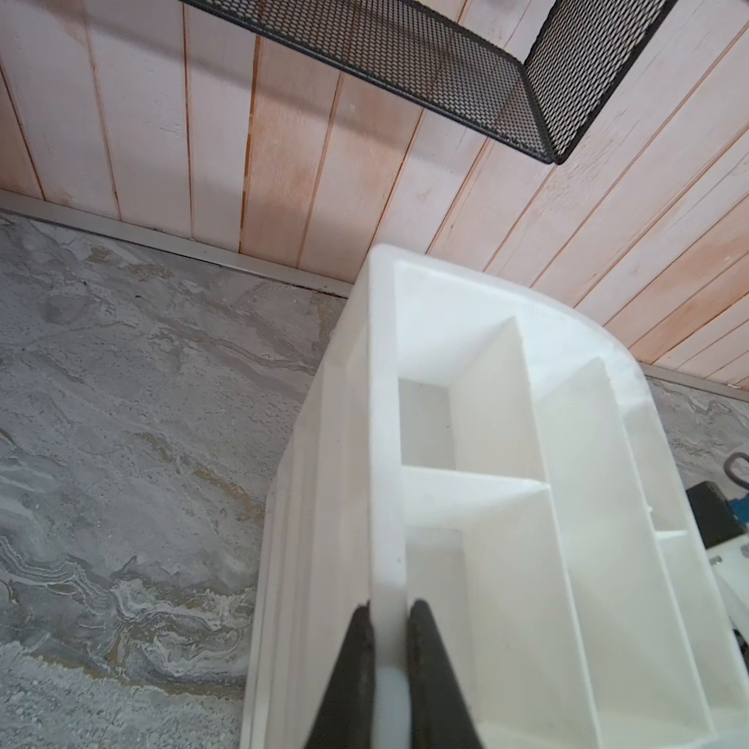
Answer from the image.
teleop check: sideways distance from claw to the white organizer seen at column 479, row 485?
right 3 cm
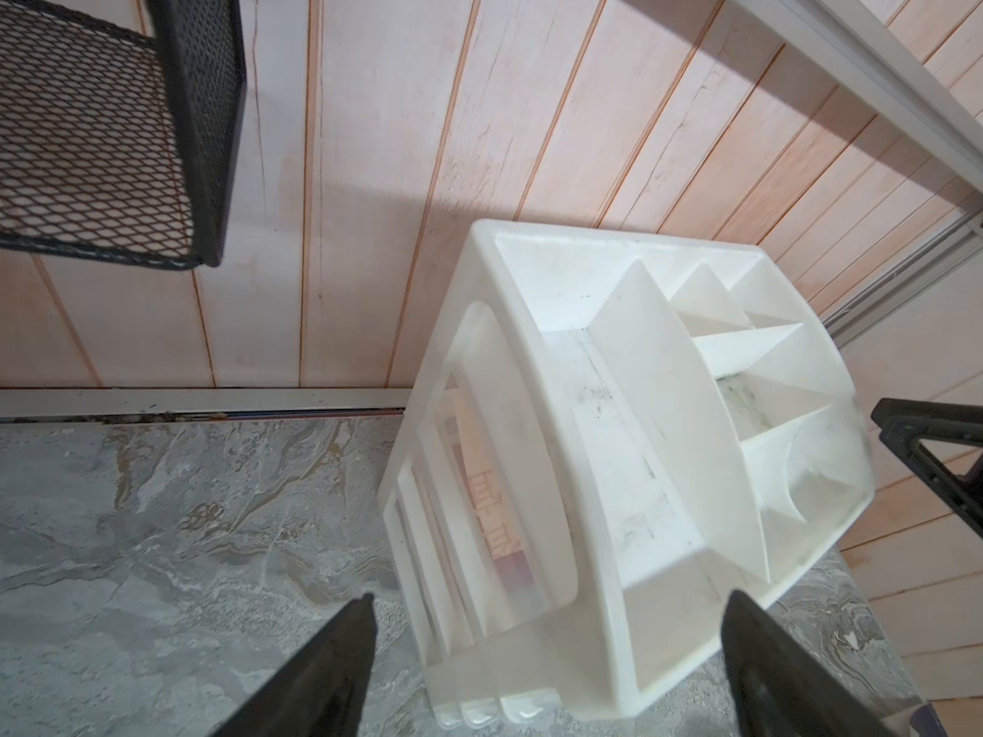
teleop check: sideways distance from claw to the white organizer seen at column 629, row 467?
right 5 cm
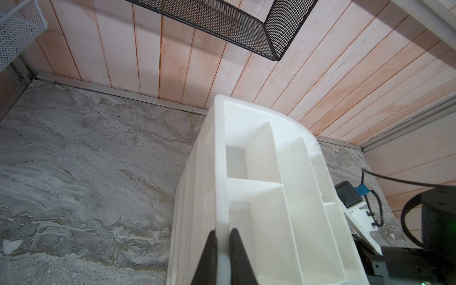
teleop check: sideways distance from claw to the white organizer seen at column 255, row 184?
right 3 cm
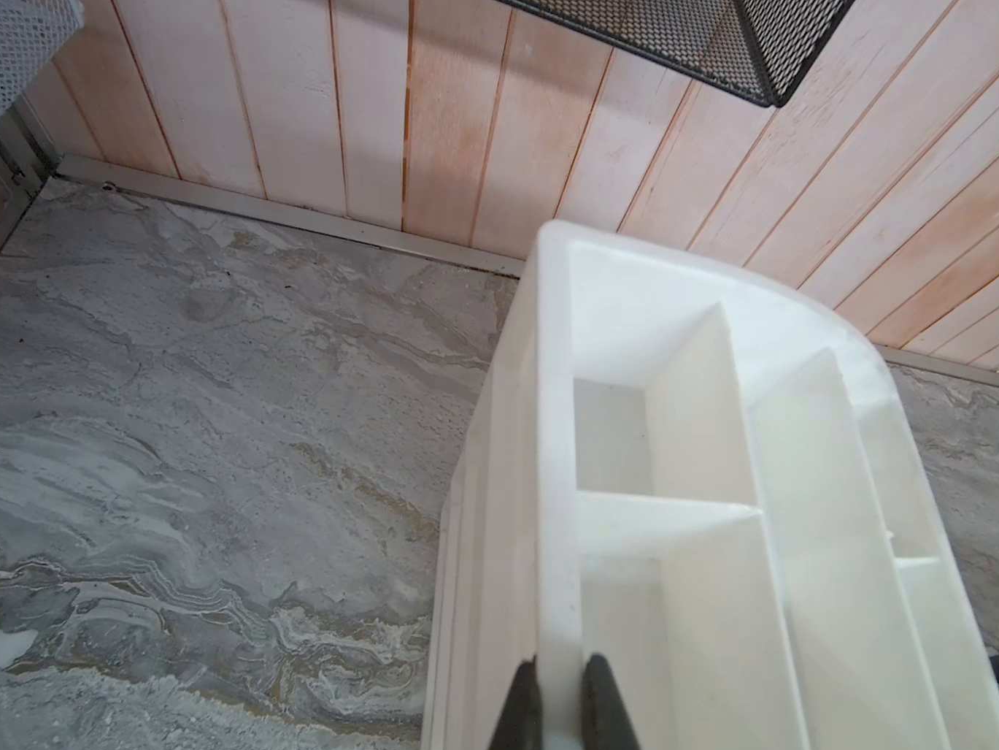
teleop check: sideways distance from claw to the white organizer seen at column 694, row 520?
right 4 cm
